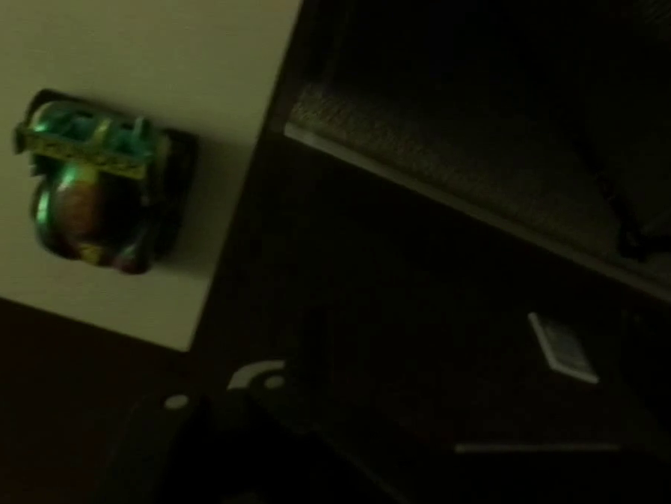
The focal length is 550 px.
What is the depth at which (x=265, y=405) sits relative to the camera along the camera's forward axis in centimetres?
10.9

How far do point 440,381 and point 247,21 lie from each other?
43.9 centimetres

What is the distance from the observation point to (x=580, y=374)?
69.2cm

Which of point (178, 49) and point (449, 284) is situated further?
point (449, 284)

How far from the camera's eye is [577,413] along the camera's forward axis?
61.8 cm

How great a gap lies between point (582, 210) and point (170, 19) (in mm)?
992

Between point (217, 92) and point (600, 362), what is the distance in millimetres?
683

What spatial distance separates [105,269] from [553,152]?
35.52 inches

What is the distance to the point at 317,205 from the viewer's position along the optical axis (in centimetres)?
80.0

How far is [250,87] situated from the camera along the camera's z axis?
25.0cm

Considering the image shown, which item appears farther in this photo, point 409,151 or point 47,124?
point 409,151

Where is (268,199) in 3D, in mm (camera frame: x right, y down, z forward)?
(-91, -71, 759)

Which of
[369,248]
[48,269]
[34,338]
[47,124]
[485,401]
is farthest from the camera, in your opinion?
[369,248]

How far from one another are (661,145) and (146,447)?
1.14 metres

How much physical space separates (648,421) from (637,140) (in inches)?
22.60

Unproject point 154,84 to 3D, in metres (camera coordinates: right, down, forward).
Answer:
(-0.081, -0.075, 0.253)

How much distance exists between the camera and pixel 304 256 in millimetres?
677

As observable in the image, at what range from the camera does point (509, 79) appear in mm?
946

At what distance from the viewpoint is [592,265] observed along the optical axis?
1062mm

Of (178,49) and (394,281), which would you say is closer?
(178,49)

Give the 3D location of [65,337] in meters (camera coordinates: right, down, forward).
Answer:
(-0.209, 0.067, 0.441)

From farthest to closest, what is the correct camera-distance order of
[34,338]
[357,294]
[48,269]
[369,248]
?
[369,248] → [357,294] → [34,338] → [48,269]

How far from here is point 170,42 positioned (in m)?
0.24
